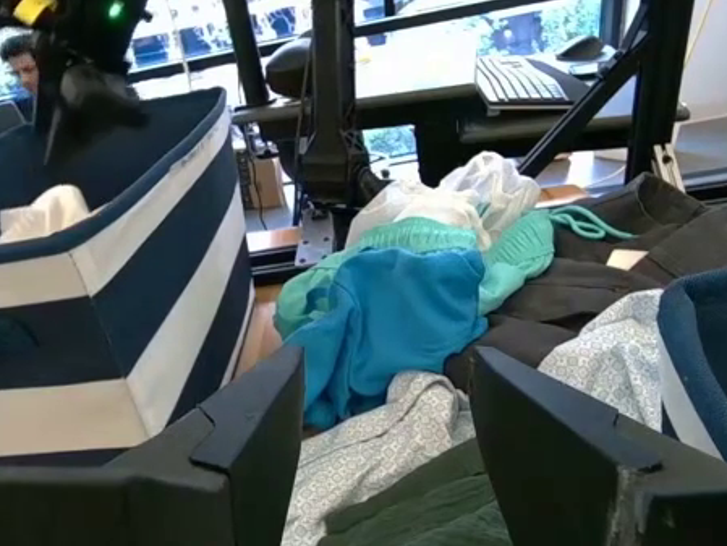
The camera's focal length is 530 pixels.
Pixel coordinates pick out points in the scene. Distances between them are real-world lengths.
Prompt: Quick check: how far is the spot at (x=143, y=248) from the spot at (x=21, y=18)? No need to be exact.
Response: That's roughly 19 cm.

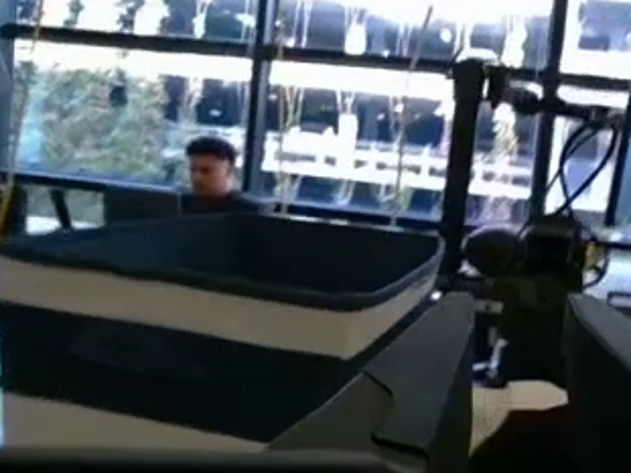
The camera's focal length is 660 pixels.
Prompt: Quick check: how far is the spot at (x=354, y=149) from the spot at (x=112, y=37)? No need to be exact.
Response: That's roughly 149 cm.

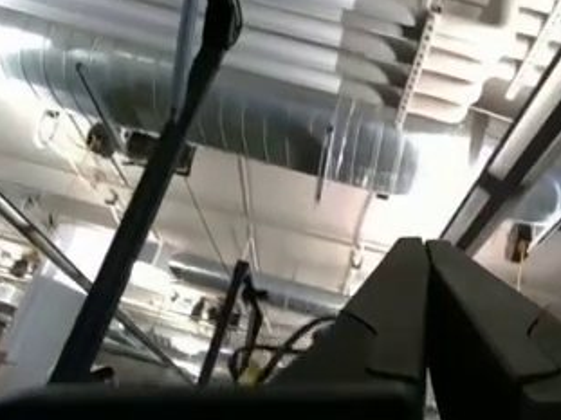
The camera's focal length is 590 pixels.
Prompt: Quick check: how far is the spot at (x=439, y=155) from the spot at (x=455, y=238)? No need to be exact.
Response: That's roughly 44 cm.

